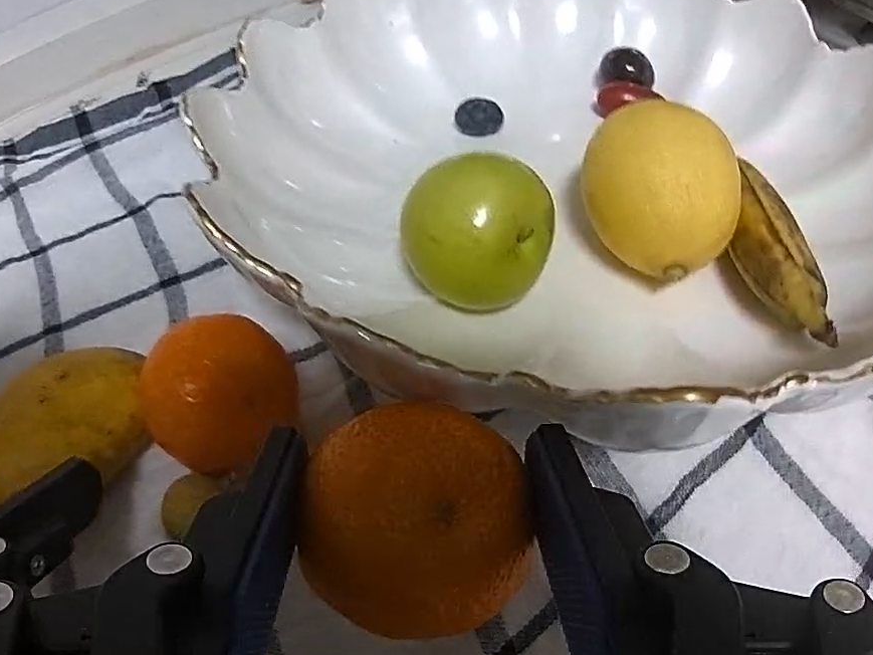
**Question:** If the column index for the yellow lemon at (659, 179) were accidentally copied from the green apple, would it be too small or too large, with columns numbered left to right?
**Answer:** too small

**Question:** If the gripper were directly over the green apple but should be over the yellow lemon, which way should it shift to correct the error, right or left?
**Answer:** right

